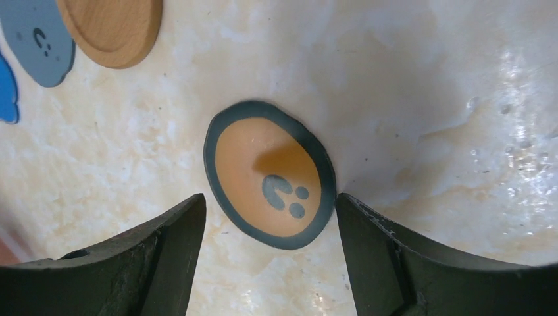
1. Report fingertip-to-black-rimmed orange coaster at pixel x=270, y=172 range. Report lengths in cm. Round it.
About 2 centimetres.
